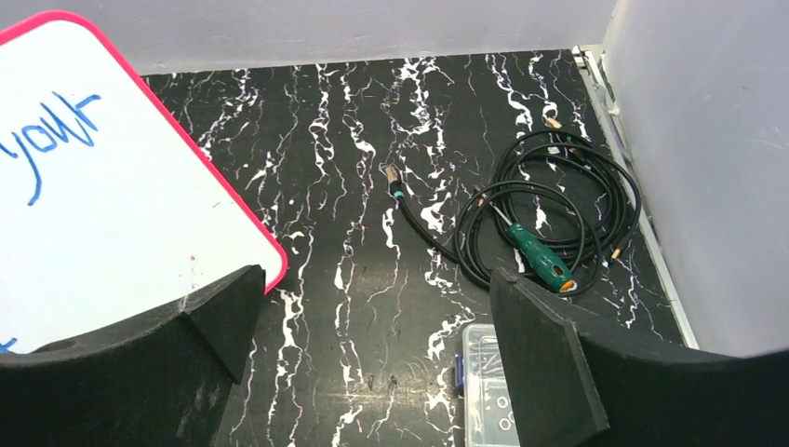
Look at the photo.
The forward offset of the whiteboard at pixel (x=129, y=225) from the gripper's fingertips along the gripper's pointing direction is 5.2 in.
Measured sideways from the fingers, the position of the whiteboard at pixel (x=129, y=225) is 8.2 in to the left.
